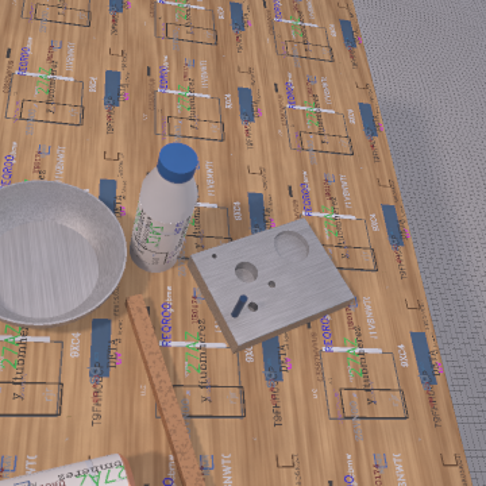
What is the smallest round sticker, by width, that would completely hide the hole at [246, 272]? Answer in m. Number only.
0.022
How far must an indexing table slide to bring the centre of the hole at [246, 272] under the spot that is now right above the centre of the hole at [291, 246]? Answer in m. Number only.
0.058
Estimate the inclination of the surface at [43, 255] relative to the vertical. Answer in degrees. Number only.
90
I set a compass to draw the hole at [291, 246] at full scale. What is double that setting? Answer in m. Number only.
0.036
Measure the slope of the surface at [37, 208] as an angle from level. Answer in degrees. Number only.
48
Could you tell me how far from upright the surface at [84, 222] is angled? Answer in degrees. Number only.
43
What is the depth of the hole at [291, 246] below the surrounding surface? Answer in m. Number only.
0.007
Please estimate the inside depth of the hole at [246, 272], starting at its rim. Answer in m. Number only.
0.013
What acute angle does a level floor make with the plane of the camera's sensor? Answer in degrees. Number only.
35
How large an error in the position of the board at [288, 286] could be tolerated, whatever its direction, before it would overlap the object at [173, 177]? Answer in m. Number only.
0.010
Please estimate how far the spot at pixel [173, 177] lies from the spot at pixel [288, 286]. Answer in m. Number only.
0.172
